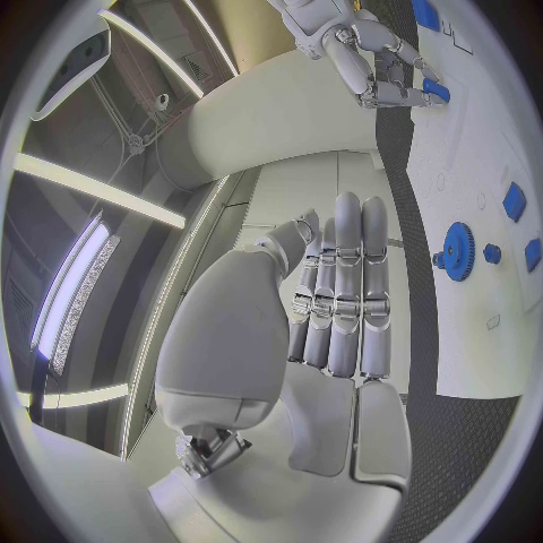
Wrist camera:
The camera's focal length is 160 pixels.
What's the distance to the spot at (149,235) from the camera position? 1285 mm
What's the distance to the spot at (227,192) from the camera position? 1937 mm
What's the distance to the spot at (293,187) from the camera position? 1352 mm
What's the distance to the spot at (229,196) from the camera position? 1945 mm
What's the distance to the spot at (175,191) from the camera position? 1632 mm
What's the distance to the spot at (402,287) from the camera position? 772 mm
